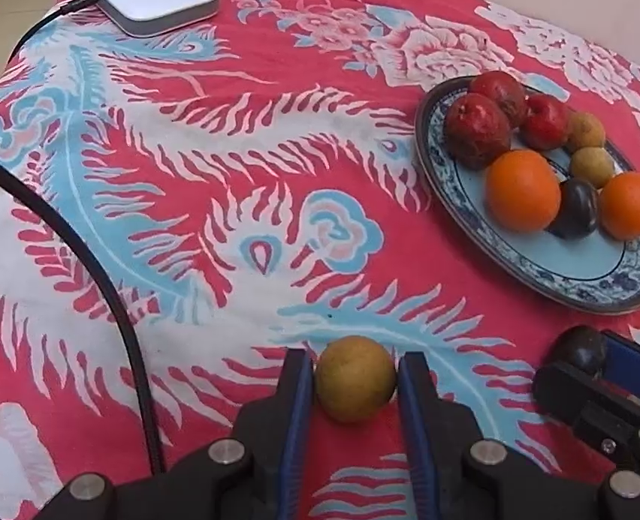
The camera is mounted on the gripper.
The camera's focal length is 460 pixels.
1. Work out how far pixel 375,241 is from the camera's viewpoint. In cm, please.
17.0 cm
2. Work out how far pixel 13,344 is from the camera's viewpoint. In cm, please.
12.1 cm
3. Work out how far pixel 552,431 is from the camera's viewpoint. In cm, please.
14.1 cm
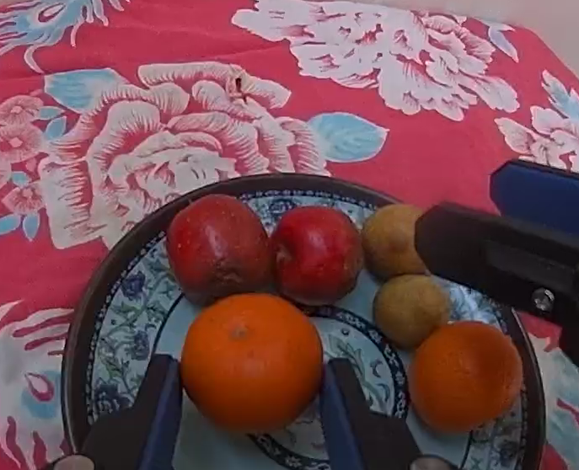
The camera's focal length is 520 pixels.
4. Work out how far pixel 369,95 is from the camera's viewpoint. In cm, please.
24.9 cm
5. Work out how far pixel 356,451 is from the camera's viewpoint. In cm, please.
8.6 cm
6. Work out how far pixel 417,87 is from the camera's viewpoint. In cm, please.
26.8 cm
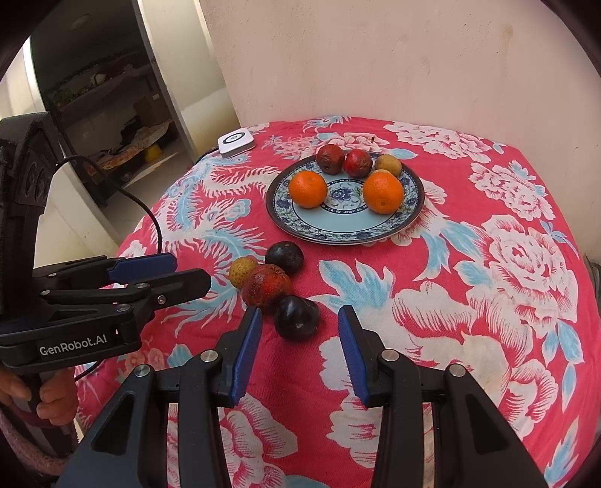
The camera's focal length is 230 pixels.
7. Work out how far pixel 233,432 is from the camera's viewpoint. In cm, please.
9.9 cm
8. Work out how far pixel 424,397 is from the camera's viewpoint. In cm, please.
6.0 cm
9. Work out how far pixel 262,345 is from the camera's viewpoint. In cm, please.
13.6 cm
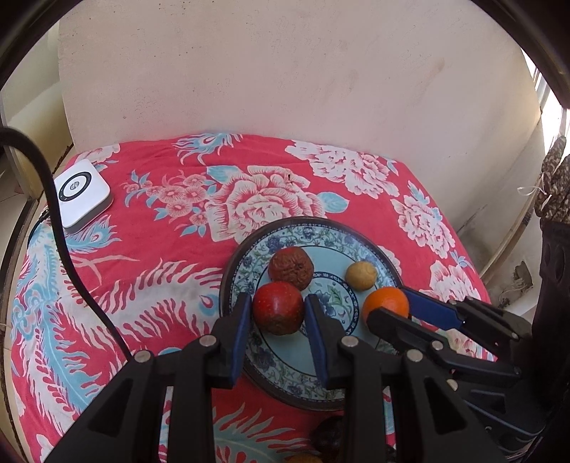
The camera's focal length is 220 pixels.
10. Work out how far pixel 185,325 is from the camera's viewpoint. In cm, please.
12.3 cm
11. Work out how far pixel 337,90 is from the camera's viewpoint. In cm, please.
22.7 cm
12. Work out how far pixel 457,309 is from the camera's viewpoint. In cm, please.
11.1 cm
